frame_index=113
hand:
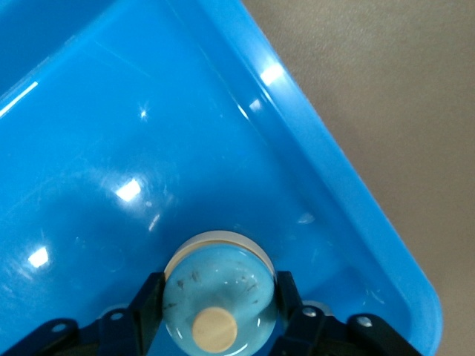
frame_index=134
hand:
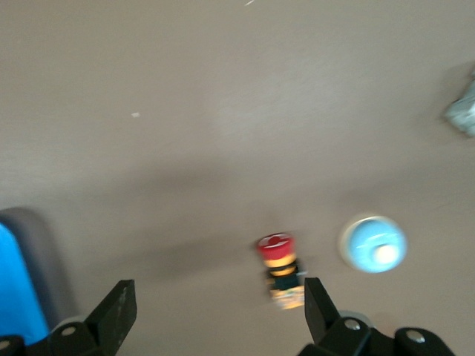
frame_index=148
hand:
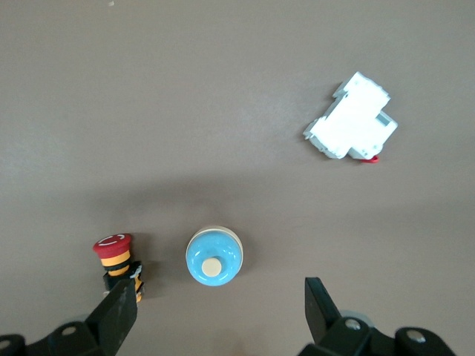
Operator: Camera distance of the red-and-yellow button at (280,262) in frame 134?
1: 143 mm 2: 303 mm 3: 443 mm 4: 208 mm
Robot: 2
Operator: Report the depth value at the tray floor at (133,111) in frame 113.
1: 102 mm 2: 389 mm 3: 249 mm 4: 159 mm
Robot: 4
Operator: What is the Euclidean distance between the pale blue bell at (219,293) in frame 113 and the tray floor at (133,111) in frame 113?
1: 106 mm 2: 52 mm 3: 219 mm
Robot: 1
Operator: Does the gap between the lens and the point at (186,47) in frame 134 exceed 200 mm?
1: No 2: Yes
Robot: 2
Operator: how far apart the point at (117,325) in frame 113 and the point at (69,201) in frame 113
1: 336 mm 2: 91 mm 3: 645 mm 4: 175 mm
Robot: 2
